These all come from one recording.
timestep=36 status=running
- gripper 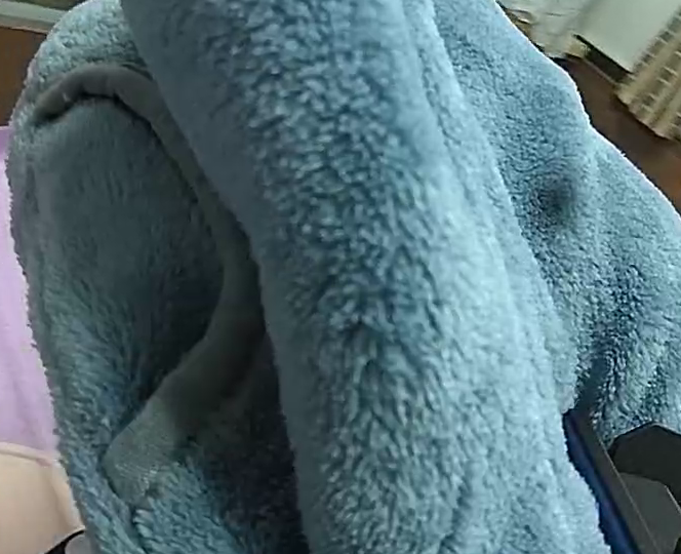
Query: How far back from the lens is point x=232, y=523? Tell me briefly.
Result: Point x=232, y=523 is at a depth of 0.075 metres.
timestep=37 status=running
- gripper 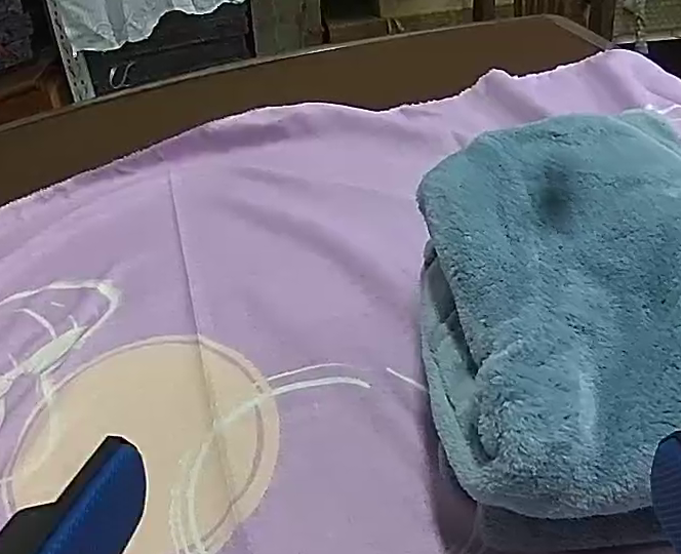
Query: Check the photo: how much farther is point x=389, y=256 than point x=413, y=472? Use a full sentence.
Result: The depth of point x=389, y=256 minus the depth of point x=413, y=472 comes out to 0.133 metres.
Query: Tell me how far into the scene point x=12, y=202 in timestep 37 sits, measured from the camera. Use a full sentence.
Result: The range from the camera to point x=12, y=202 in timestep 37 is 0.563 metres.
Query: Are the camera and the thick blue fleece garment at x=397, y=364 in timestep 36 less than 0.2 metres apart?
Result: yes
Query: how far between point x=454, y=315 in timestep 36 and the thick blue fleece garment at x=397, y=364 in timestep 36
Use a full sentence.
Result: As the crow flies, point x=454, y=315 in timestep 36 to the thick blue fleece garment at x=397, y=364 in timestep 36 is 0.009 metres.
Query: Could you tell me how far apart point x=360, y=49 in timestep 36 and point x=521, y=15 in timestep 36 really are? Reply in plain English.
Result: Straight-line distance, point x=360, y=49 in timestep 36 to point x=521, y=15 in timestep 36: 1.664 metres.
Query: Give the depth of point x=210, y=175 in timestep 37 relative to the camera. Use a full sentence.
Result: Point x=210, y=175 in timestep 37 appears at a camera distance of 0.536 metres.
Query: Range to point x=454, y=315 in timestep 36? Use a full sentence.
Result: Looking through the camera, point x=454, y=315 in timestep 36 is about 0.072 metres away.
